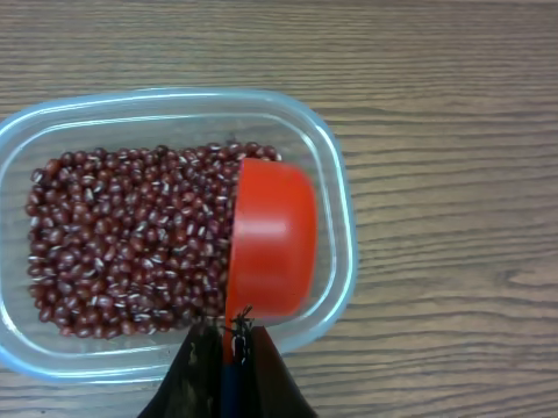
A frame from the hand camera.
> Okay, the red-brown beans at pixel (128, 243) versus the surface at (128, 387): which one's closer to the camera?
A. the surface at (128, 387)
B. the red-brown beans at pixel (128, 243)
B
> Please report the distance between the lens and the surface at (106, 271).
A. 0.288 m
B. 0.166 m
B
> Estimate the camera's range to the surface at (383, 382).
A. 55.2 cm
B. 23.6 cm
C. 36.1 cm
B
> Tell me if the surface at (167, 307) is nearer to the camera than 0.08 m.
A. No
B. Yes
A
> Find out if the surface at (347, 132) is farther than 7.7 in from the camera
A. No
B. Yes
B
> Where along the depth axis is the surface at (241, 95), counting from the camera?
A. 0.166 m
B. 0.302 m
A
